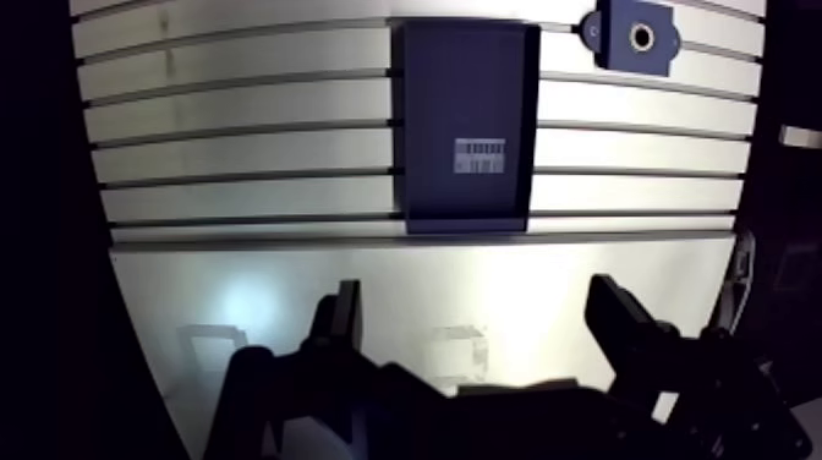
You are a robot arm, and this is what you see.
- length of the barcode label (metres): 0.051
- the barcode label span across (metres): 0.035
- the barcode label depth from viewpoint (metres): 0.459
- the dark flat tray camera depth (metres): 0.434
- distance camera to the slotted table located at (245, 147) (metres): 0.461
